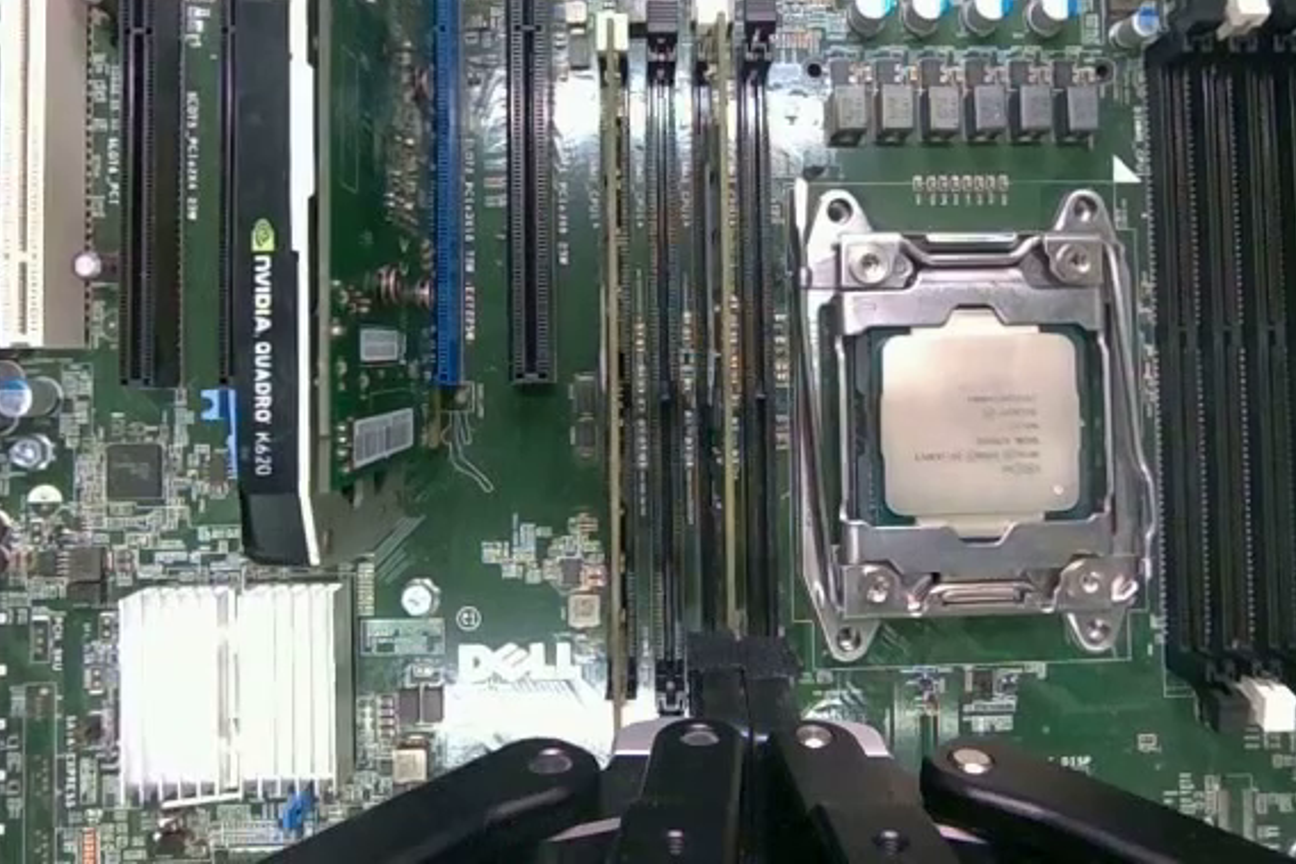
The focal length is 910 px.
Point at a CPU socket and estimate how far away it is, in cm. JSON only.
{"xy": [970, 475], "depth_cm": 19.3}
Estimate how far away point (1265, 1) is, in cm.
18.8
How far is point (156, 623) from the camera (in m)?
0.183
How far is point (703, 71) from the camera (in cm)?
19.7
